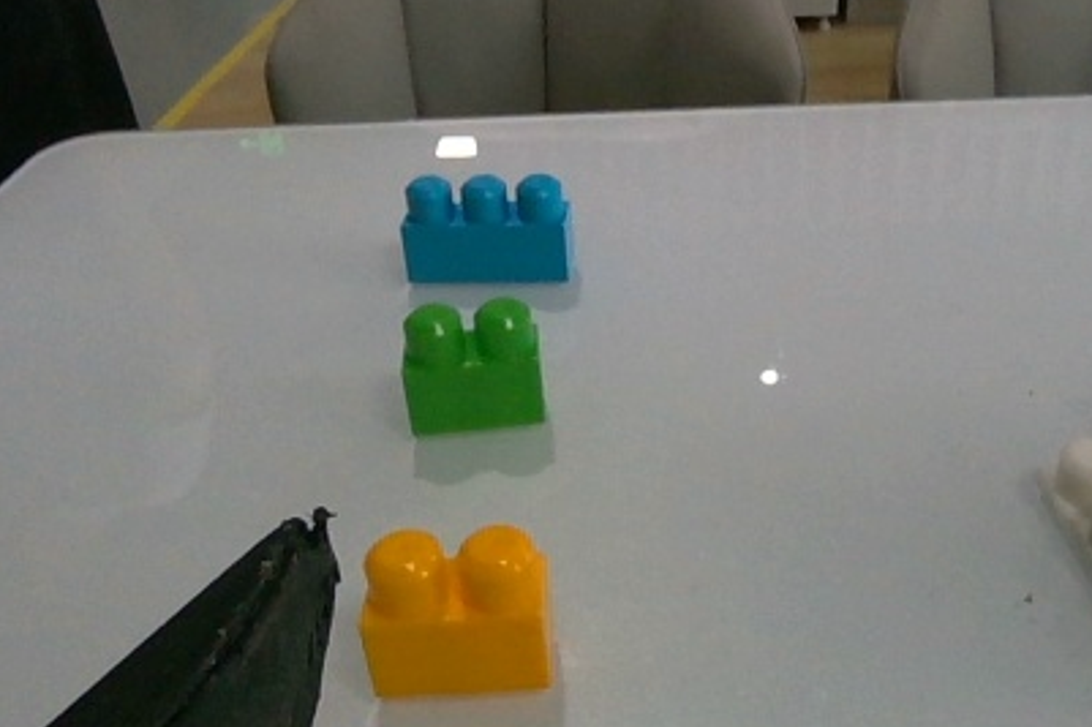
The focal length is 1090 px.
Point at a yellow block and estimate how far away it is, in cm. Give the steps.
Position in the image: (456, 611)
Edges: (360, 616), (547, 607)
Size in pixels = √((547 - 360)² + (616 - 607)²) = 187 px
Actual size ≈ 6.4 cm
Depth = focal length · actual size / size in pixels = 1090 · 6.4 / 187 = 37.3 cm
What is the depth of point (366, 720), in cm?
37.9
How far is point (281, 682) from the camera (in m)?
0.09
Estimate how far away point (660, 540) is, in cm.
45.4
